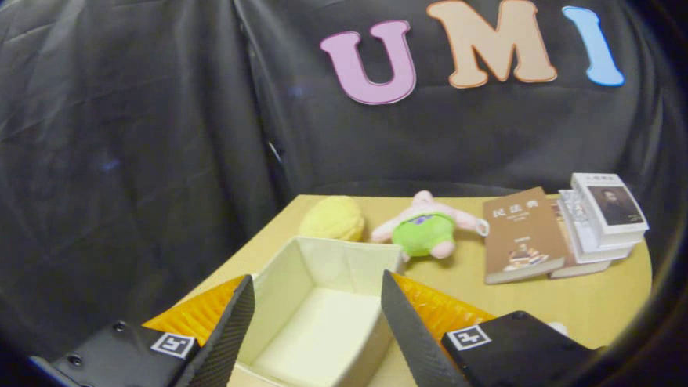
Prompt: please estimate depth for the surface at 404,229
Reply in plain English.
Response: The estimated depth of the surface at 404,229 from the camera is 497 mm.

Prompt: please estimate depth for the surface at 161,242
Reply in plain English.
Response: The estimated depth of the surface at 161,242 from the camera is 627 mm.

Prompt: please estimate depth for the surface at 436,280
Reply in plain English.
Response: The estimated depth of the surface at 436,280 from the camera is 457 mm.

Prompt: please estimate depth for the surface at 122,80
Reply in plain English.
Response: The estimated depth of the surface at 122,80 from the camera is 457 mm.

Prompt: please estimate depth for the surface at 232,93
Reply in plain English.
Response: The estimated depth of the surface at 232,93 from the camera is 781 mm.

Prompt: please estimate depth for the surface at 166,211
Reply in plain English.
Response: The estimated depth of the surface at 166,211 from the camera is 646 mm.

